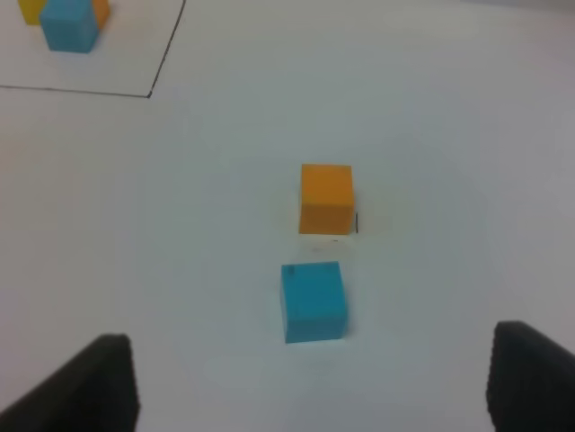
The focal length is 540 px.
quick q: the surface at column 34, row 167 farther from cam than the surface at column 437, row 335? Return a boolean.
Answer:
True
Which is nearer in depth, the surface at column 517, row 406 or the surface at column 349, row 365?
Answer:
The surface at column 517, row 406
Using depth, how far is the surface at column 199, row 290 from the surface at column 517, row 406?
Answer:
31.3cm
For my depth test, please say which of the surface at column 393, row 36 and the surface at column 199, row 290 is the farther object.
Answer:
The surface at column 393, row 36
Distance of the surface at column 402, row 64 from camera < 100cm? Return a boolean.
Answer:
True
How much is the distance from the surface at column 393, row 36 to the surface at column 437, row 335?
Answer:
37.2cm
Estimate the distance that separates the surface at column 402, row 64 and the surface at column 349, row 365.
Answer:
35.2cm
